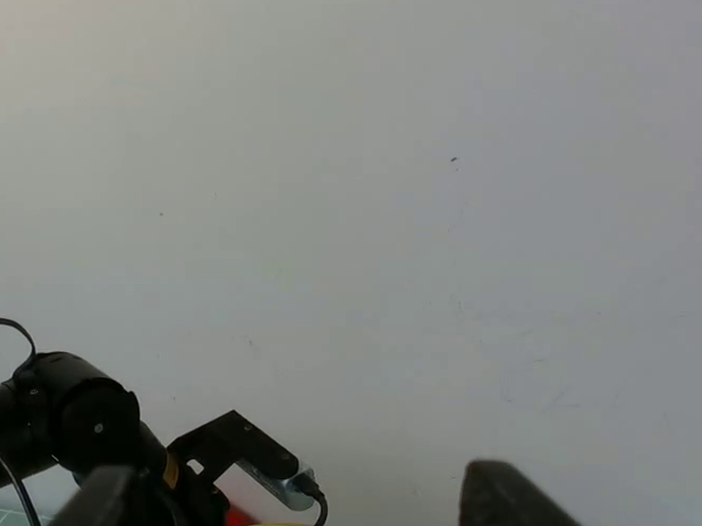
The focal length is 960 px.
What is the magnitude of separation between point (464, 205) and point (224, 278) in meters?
0.225

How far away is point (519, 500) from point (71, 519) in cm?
4.7

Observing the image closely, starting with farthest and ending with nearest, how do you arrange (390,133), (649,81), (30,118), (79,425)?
(30,118), (390,133), (649,81), (79,425)

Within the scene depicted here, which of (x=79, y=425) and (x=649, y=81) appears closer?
(x=79, y=425)

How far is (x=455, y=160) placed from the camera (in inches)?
27.33

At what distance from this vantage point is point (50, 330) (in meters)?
0.925

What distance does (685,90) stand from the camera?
2.034 feet

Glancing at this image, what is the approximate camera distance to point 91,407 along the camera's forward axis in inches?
21.86

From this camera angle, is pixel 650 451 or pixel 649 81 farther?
pixel 650 451

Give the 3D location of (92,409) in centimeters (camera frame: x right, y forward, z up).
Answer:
(-15.2, 55.5, -8.7)

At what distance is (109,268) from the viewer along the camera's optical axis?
0.858 m

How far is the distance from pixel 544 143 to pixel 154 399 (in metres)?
0.453

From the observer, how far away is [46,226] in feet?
2.833

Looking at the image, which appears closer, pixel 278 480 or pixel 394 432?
pixel 278 480

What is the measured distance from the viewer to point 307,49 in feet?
2.279

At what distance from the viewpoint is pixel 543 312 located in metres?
0.725

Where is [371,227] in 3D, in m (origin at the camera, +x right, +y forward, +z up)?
(0.015, 0.742, 0.027)

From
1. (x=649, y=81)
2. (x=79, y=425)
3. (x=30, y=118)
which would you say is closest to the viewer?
(x=79, y=425)

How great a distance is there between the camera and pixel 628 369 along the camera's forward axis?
72.1 cm

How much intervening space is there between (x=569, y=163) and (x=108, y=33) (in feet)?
1.196

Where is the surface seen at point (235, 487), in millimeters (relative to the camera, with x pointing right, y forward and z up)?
(-113, 934, -221)

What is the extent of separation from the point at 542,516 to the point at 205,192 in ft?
2.298

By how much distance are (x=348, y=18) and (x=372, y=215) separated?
149 mm
